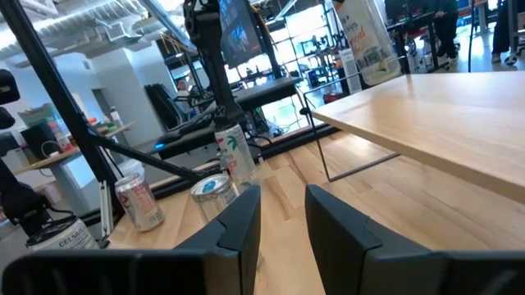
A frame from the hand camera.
The white can located at x=378, y=65 lies roughly 38.7 centimetres from the fingertips.
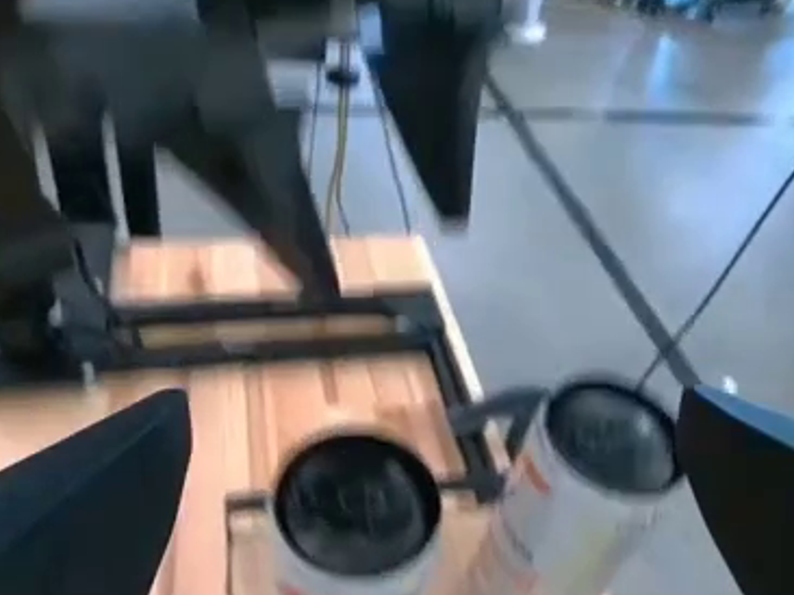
The canned beverage located at x=354, y=502 lies roughly 12.6 centimetres from the fingertips.
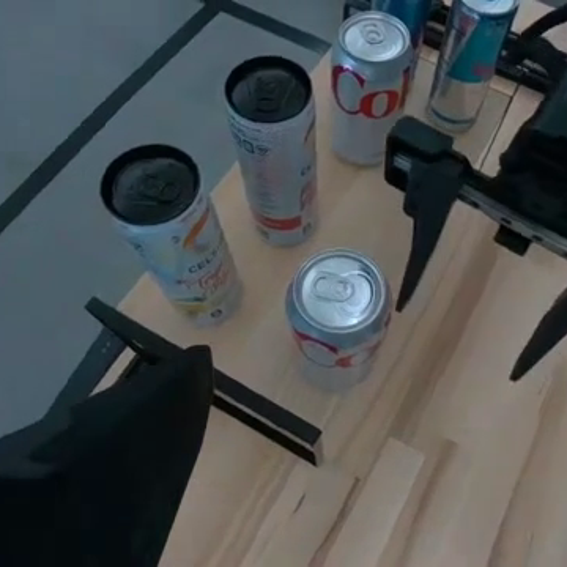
The silver canned beverage located at x=454, y=87 lies roughly 42.0 centimetres from the fingertips.
